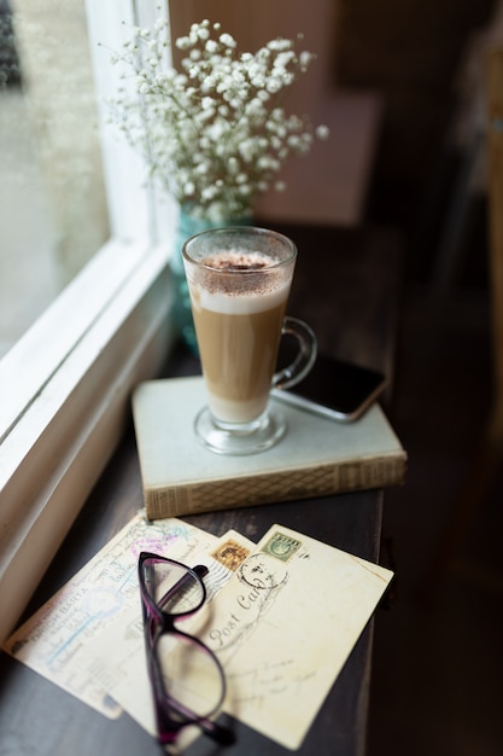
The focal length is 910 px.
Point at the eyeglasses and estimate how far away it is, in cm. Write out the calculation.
Pixel: (179, 651)
Endpoints: (162, 557), (205, 733)
Apparent span = sqrt((205 - 162)**2 + (733 - 557)**2) = 181 px
Real span ~ 10.1 cm
Depth = focal length * real span / apparent span = 910 * 10.1 / 181 = 50.8 cm
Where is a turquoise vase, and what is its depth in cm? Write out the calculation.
Pixel: (179, 269)
Endpoints: (182, 341), (202, 217)
Apparent span = sqrt((202 - 182)**2 + (341 - 217)**2) = 126 px
Real span ~ 10.0 cm
Depth = focal length * real span / apparent span = 910 * 10.0 / 126 = 72.2 cm
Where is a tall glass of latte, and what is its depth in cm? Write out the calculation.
Pixel: (244, 332)
Endpoints: (239, 226), (246, 453)
Apparent span = sqrt((246 - 239)**2 + (453 - 226)**2) = 227 px
Real span ~ 15.1 cm
Depth = focal length * real span / apparent span = 910 * 15.1 / 227 = 60.5 cm
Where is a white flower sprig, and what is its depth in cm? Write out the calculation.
Pixel: (211, 115)
Endpoints: (124, 42), (281, 185)
Apparent span = sqrt((281 - 124)**2 + (185 - 42)**2) = 212 px
Real span ~ 15.2 cm
Depth = focal length * real span / apparent span = 910 * 15.2 / 212 = 65.2 cm
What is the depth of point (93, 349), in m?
0.638
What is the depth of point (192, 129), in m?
0.648
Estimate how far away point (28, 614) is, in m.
0.535
